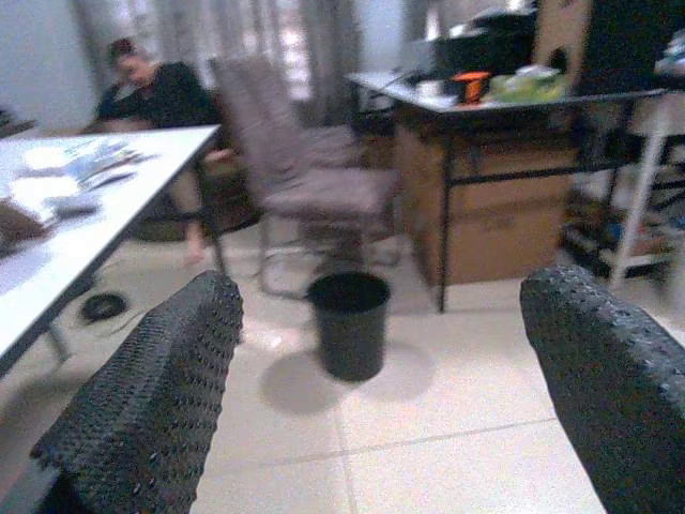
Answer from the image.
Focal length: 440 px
From where this photo was taken, how far away is the surface at <548, 315> (mm)? I'd estimate 90 millimeters.
Okay, the surface at <645, 168> versus the surface at <211, 396>: which one's closer to the camera? The surface at <211, 396> is nearer the lens.
Which is closer: the surface at <639, 209>, the surface at <557, 297>? That would be the surface at <557, 297>.
